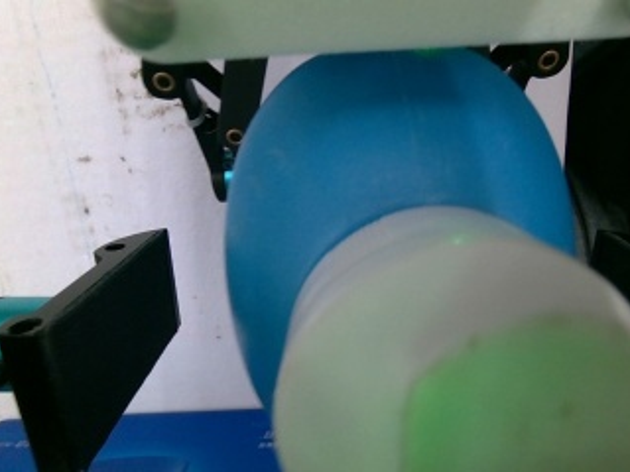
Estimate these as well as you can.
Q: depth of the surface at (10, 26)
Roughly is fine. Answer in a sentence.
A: The distance from the camera to the surface at (10, 26) is 25 centimetres.
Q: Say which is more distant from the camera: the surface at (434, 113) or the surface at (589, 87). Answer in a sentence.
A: In this photo, of the surface at (434, 113) and the surface at (589, 87), the more distant one is the surface at (589, 87).
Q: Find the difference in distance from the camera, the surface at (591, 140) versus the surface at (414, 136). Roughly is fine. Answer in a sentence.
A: The distance from the camera to the surface at (591, 140) exceeds that to the surface at (414, 136) by 23 centimetres.
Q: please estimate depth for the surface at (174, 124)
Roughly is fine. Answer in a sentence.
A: The range from the camera to the surface at (174, 124) is 26 centimetres.
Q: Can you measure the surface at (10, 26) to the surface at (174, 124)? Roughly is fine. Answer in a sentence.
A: Going straight from the surface at (10, 26) to the surface at (174, 124) covers 10 centimetres.
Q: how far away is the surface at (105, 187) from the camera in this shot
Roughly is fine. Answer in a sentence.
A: From where the picture was taken, the surface at (105, 187) is about 27 centimetres away.
